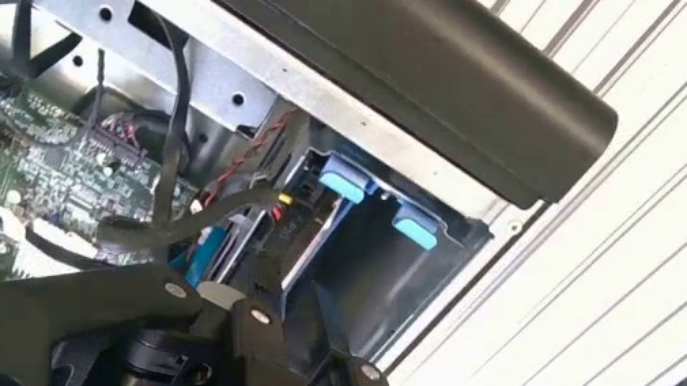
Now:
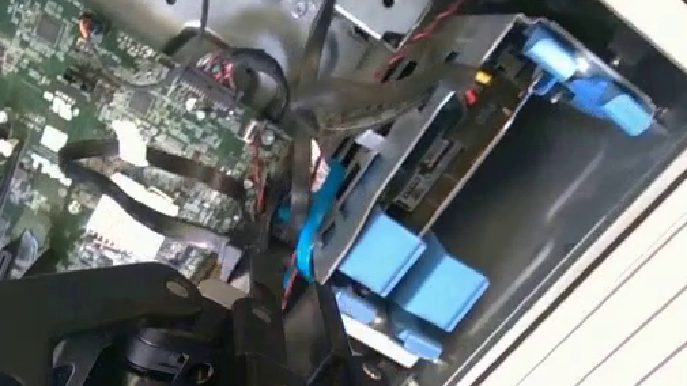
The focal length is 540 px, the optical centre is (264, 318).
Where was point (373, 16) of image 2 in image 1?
[225, 113]
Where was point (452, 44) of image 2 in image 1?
[293, 141]
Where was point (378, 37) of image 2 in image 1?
[233, 129]
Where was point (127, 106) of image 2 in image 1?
[42, 159]
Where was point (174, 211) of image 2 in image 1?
[93, 253]
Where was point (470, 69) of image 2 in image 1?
[271, 192]
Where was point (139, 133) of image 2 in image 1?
[56, 184]
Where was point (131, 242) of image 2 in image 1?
hidden
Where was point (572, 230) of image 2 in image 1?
[397, 317]
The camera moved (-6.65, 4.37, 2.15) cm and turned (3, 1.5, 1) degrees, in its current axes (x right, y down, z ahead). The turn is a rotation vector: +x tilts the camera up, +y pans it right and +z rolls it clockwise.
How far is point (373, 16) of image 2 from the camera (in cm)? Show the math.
Match in image 1: (225, 113)
Lens distortion: small
With the camera's turn undone = (225, 113) rotated by (-3, -1.5, -1) degrees = (208, 145)
Parallax in x = 208 - 373 = -165 px
Pixels from centre = 208 - 264 = -56 px
Depth = (focal length × move right - pixels from centre × move ahead) / parallax = (540 × (-6.65) - (-56) × 2.15) / (-165) = (-3591 - (-120.4)) / (-165) = -3470.6 / (-165) = 21.0 cm
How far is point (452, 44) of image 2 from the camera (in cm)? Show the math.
Match in image 1: (293, 141)
Lens distortion: small
With the camera's turn undone = (293, 141) rotated by (-3, -1.5, -1) degrees = (276, 172)
Parallax in x = 276 - 452 = -176 px
Pixels from centre = 276 - 264 = 12 px
Depth = (focal length × move right - pixels from centre × move ahead) / parallax = (540 × (-6.65) - 12 × 2.15) / (-176) = (-3591 - 25.8) / (-176) = -3616.8 / (-176) = 20.6 cm
